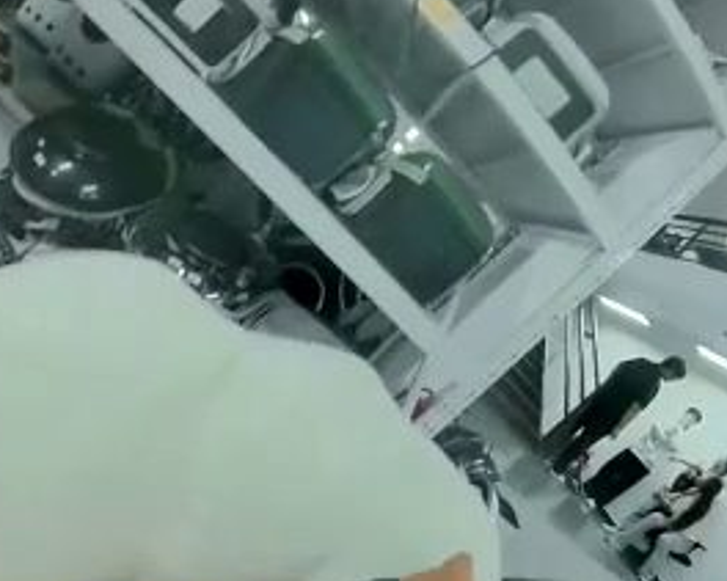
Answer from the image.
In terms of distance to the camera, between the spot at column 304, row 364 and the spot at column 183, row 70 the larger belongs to the spot at column 183, row 70.
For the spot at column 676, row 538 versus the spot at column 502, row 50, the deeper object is the spot at column 676, row 538.
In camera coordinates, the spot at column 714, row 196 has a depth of 4543 millimetres.
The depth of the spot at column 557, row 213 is 913 millimetres.
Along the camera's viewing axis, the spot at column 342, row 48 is 774 millimetres out.
